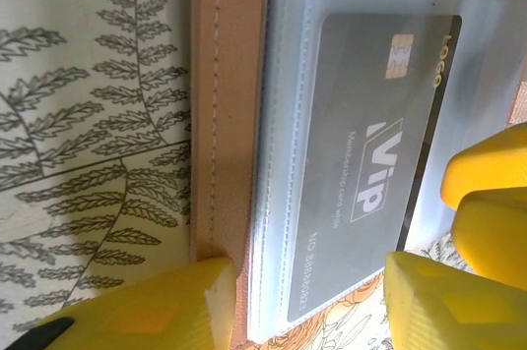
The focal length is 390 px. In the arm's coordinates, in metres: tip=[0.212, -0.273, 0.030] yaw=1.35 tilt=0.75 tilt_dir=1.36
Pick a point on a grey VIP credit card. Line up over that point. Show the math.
Grey VIP credit card: pixel (378, 143)
Where the gripper would land: (290, 257)
Error right in the image ≈ 0.031 m
Error up in the image ≈ 0.023 m
Image right, in the arm's axes = (cos(yaw), sin(yaw)) = (cos(1.35), sin(1.35)) = (0.219, 0.976)
Image up, in the arm's axes = (-sin(yaw), cos(yaw)) = (-0.976, 0.219)
Move = error right × image right + error up × image up = 0.031 × (0.219, 0.976) + 0.023 × (-0.976, 0.219) = (-0.016, 0.035) m
New position = tip + move = (0.212, -0.273) + (-0.016, 0.035) = (0.196, -0.238) m
Distance to move = √((-0.016)² + 0.035²) = 0.038 m
Lined up before the move (within 0.02 m)? 0.038 ≥ 0.02, so no
